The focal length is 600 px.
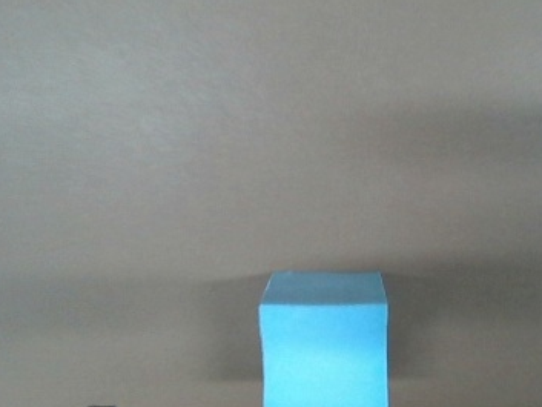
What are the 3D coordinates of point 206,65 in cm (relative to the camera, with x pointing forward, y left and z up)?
(32.4, 3.4, 7.3)

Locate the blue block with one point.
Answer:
(323, 349)

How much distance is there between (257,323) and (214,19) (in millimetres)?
168

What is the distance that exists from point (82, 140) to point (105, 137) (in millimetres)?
13

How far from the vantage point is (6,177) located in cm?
34.3

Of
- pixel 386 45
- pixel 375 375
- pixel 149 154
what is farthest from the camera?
pixel 149 154

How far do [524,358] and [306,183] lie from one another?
16.1 centimetres

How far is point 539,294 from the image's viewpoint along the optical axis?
322 mm

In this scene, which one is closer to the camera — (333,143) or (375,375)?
(375,375)

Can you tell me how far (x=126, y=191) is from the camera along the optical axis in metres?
0.338

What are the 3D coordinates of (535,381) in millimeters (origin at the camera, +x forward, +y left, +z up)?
(329, -154, -104)

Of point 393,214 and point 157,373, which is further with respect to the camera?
point 157,373

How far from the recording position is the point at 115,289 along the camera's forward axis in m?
0.346

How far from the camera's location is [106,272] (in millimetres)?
345

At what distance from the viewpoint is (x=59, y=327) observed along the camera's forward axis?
1.156 feet

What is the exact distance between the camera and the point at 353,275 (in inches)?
12.73

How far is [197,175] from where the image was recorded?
0.333 metres
